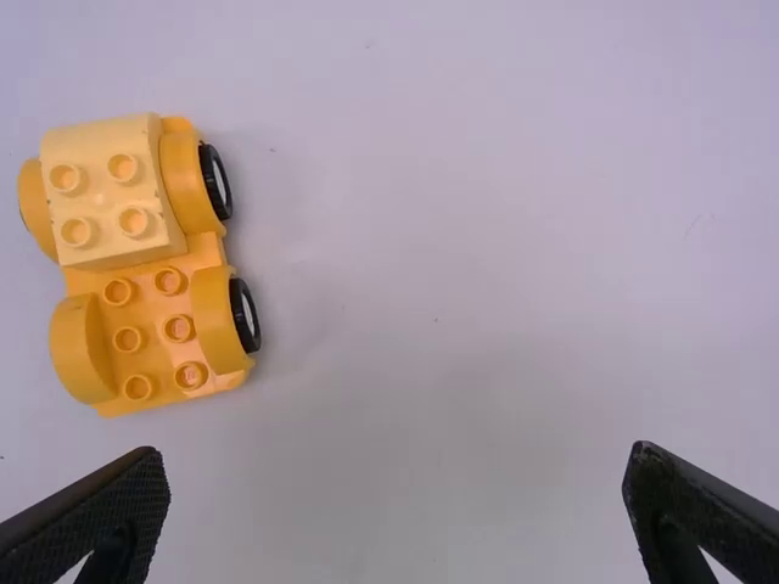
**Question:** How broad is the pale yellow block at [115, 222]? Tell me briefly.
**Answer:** 32 millimeters

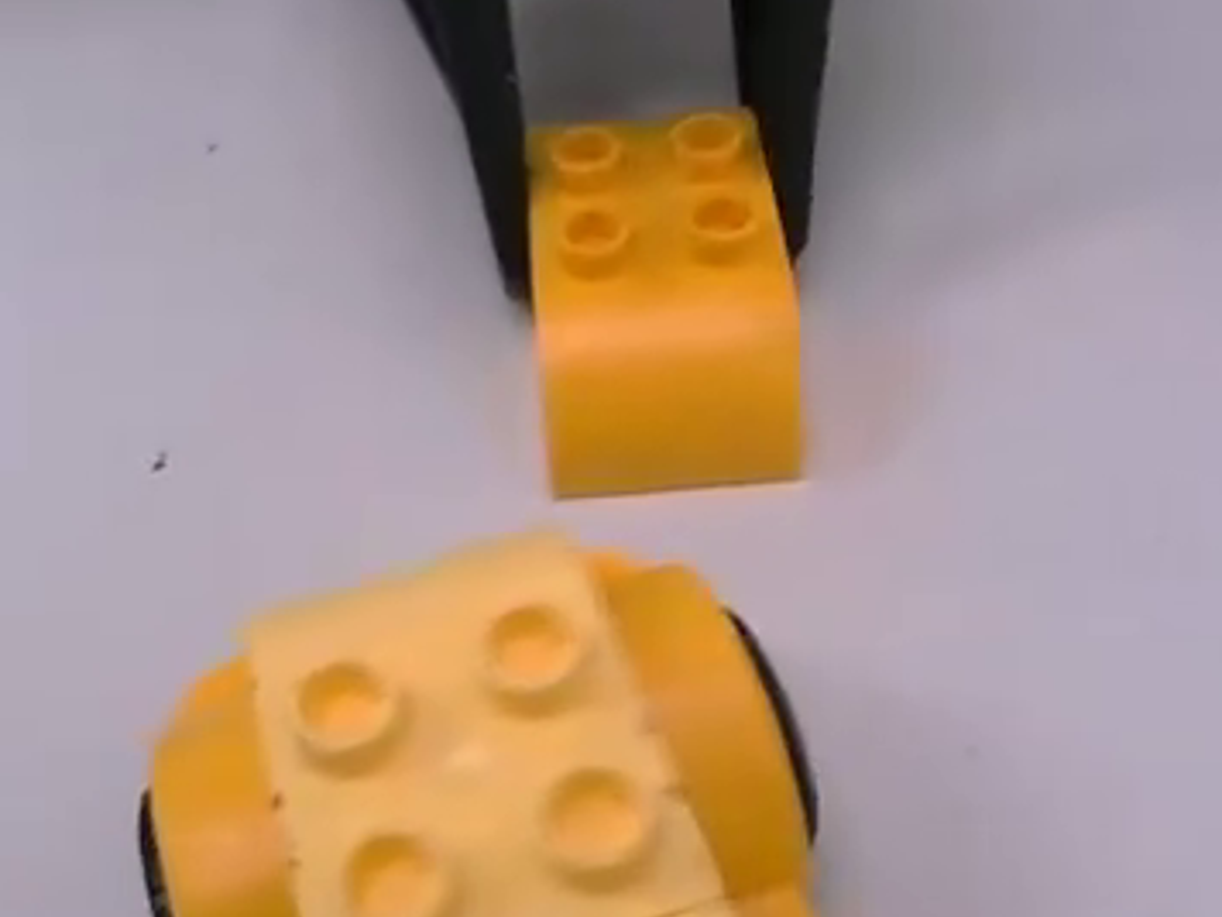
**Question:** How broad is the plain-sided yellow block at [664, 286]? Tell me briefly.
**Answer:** 32 millimeters

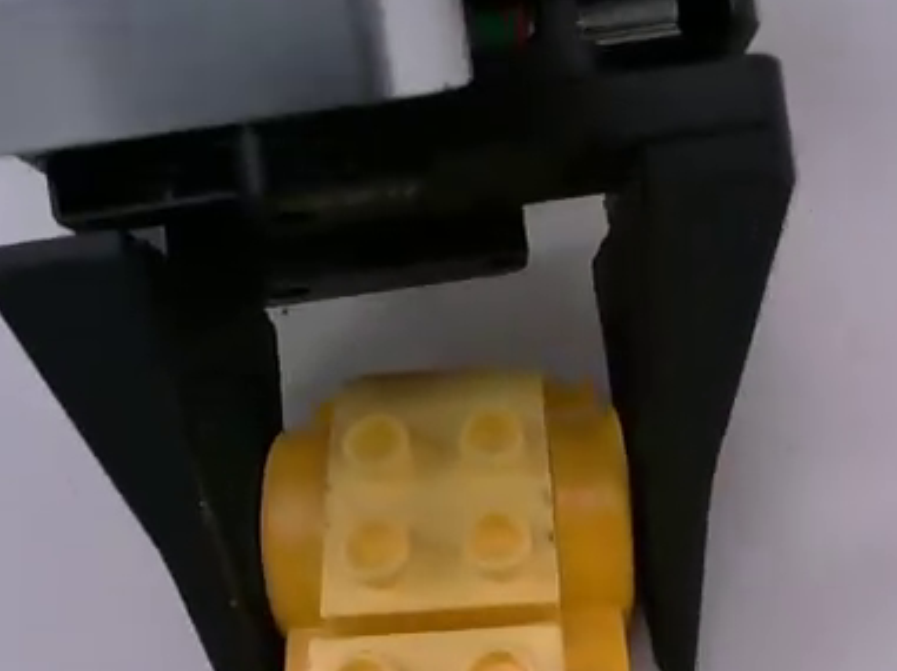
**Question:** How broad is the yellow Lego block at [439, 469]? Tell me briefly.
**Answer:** 30 millimeters

